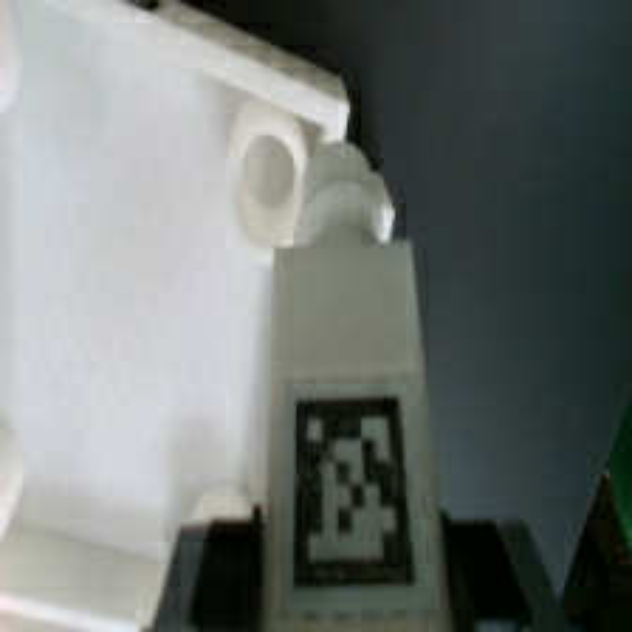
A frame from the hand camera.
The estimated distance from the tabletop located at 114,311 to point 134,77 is 0.06 metres.
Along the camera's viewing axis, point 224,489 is 0.22 metres out.
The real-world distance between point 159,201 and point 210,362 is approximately 0.05 metres.
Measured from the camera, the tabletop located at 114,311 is 0.20 metres away.
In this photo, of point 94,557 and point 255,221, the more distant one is point 94,557.
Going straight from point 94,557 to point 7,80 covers 0.13 metres.
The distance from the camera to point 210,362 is 0.21 metres.
